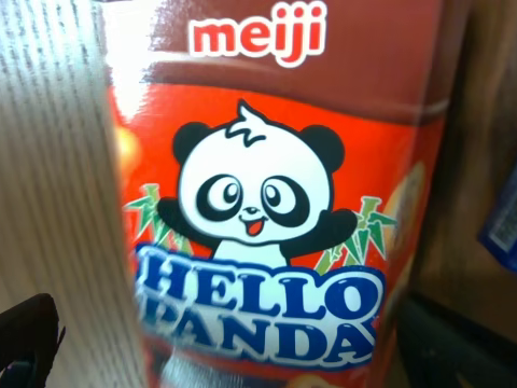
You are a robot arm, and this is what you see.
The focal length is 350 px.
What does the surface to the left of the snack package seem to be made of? It looks like wood or a wood-grain material.
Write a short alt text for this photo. A red and brown Meiji Hello Panda snack package with a smiling cartoon panda, seen close up between dark gripper fingers.
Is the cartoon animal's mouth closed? No, it's open.
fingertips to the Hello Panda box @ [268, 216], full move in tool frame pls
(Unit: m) Right: 0.010 m; up: 0.037 m; back: 0.008 m.
